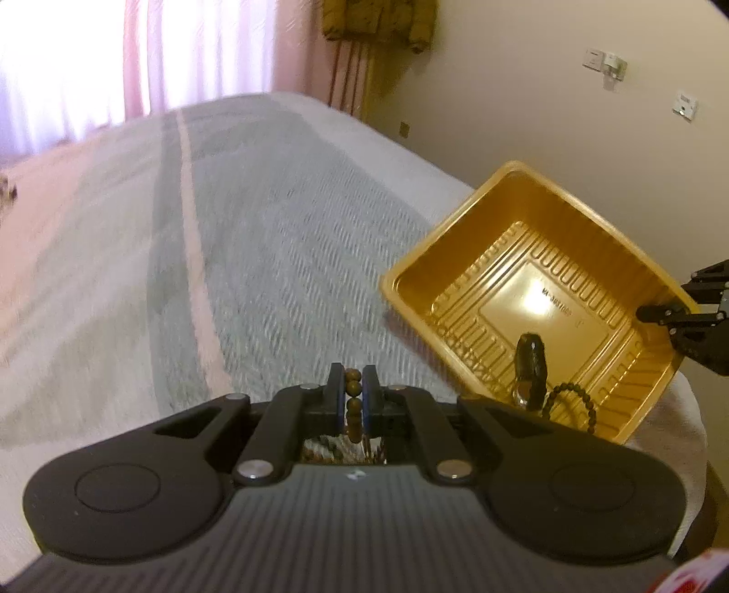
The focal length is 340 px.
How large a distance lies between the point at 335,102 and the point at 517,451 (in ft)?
6.707

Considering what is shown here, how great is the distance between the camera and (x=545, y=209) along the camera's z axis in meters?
0.330

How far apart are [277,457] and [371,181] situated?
1.925ft

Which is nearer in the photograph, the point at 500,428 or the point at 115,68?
the point at 500,428

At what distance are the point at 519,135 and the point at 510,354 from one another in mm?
1354

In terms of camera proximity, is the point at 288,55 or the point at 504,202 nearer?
the point at 504,202

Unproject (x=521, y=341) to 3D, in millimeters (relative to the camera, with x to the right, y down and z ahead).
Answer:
(164, 52, 303)

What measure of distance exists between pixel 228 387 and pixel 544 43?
1.585 metres

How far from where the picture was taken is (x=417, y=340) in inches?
13.52

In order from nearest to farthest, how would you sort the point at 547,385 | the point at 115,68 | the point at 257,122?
the point at 547,385 < the point at 257,122 < the point at 115,68

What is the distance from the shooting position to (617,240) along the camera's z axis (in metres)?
0.254

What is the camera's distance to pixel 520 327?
0.329 metres

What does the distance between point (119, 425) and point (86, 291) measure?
0.206m

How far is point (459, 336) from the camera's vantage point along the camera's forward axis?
34.8 cm

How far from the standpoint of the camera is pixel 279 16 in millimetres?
1285

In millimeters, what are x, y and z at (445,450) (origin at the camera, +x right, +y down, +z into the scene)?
(19, 35, 65)

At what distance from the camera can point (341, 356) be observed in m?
0.324

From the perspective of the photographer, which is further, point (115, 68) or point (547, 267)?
point (115, 68)

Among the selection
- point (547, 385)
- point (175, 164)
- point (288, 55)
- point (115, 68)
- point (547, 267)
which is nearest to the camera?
point (547, 385)

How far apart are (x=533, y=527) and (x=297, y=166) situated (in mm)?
670

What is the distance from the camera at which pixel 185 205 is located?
49.4 cm

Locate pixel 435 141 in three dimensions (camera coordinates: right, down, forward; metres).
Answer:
(0.454, -0.824, 1.736)

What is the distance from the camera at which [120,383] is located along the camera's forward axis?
0.256 meters
